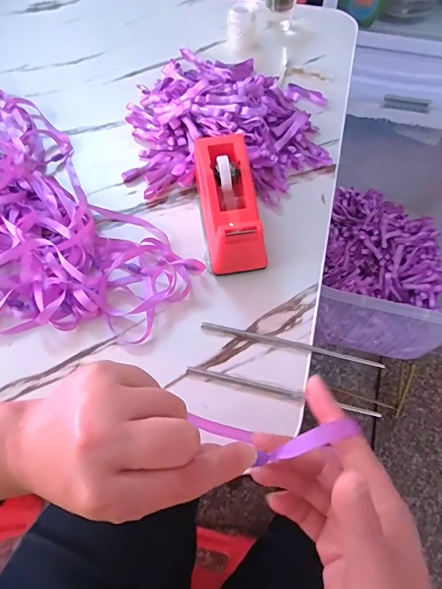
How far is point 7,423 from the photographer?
0.21 meters

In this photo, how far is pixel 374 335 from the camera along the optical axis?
2.409ft

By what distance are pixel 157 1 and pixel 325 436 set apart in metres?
0.85

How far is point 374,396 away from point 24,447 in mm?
1075

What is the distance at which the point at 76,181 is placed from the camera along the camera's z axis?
19.70 inches

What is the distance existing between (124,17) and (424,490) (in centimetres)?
128.1

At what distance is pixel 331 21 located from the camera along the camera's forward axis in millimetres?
683

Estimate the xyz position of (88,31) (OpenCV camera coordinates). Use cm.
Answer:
(-24.0, -47.6, 69.1)

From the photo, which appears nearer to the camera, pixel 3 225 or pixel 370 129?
pixel 3 225

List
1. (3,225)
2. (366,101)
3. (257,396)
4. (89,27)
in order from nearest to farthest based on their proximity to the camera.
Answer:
1. (257,396)
2. (3,225)
3. (89,27)
4. (366,101)

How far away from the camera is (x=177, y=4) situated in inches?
28.74

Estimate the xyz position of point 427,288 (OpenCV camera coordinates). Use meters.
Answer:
(0.426, -0.012, 0.787)

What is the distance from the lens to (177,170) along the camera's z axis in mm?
490

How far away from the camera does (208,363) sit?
1.237 feet

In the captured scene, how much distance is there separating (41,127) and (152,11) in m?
0.37

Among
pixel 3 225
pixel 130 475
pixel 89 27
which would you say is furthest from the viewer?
pixel 89 27

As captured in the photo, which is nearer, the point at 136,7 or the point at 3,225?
the point at 3,225

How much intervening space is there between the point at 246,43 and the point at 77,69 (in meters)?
0.28

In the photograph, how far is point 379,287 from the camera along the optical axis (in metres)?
0.81

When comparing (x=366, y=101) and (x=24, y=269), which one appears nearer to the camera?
(x=24, y=269)

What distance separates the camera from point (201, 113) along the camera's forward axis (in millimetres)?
487

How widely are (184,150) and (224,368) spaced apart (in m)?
0.30

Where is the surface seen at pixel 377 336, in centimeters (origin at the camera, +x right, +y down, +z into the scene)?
(30.0, 8.0, 73.2)
